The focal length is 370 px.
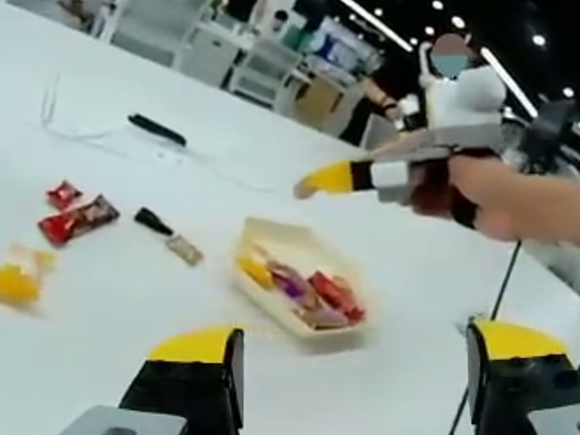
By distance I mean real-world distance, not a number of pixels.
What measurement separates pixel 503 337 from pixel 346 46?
5.345 meters

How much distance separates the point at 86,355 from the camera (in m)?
0.245

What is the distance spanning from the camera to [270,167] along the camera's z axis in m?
0.800

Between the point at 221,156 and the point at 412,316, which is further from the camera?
the point at 221,156

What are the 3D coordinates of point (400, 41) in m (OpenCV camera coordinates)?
(1.514, -2.452, 4.619)

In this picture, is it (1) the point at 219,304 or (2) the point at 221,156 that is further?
(2) the point at 221,156

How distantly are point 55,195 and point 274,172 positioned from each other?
50.3 centimetres

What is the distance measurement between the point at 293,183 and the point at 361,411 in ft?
1.750

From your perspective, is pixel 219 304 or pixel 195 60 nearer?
pixel 219 304

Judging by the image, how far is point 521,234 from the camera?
11.30 inches

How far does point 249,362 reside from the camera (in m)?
0.334

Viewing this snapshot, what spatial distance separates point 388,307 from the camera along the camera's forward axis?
0.547 metres

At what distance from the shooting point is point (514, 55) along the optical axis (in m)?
4.160

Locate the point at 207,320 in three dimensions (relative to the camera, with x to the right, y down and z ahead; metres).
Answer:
(-0.083, 0.102, 0.354)

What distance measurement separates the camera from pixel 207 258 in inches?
17.10

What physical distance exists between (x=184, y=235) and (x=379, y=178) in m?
0.254

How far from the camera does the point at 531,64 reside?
13.491 feet
